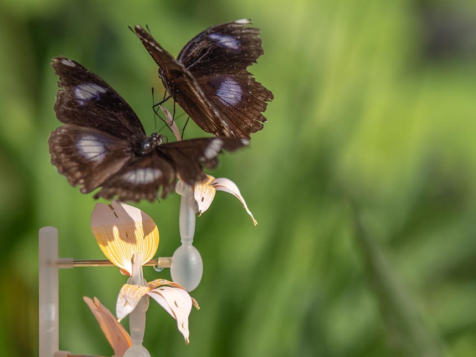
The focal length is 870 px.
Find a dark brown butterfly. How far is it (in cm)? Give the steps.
Position in the image: (120, 141)
Edges: (55, 110), (200, 180)
Span in the image = sqrt((200 - 55)^2 + (180 - 110)^2) = 161 px
Actual span: about 6.6 cm
Distance from the camera = focal length * actual span / span in the image = 870 * 6.6 / 161 = 35.7 cm
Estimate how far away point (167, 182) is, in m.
0.335
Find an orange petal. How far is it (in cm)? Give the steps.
Position in the image: (124, 233)
Edges: (94, 207), (151, 258)
Span in the image = sqrt((151 - 94)^2 + (258 - 207)^2) = 76 px
Actual span: about 3.4 cm
Distance from the camera = focal length * actual span / span in the image = 870 * 3.4 / 76 = 38.9 cm
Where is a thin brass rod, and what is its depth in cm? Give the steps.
Position in the image: (108, 263)
Edges: (72, 262), (171, 262)
Span in the image = 171 - 72 = 99 px
Actual span: about 4.5 cm
Distance from the camera = focal length * actual span / span in the image = 870 * 4.5 / 99 = 39.5 cm
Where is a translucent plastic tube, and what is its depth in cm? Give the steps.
Position in the image: (187, 251)
Edges: (185, 183), (187, 290)
Span in the image = sqrt((187 - 185)^2 + (290 - 183)^2) = 107 px
Actual span: about 4.8 cm
Distance from the camera = focal length * actual span / span in the image = 870 * 4.8 / 107 = 39.0 cm
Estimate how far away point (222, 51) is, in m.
0.392
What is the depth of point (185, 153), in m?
0.343
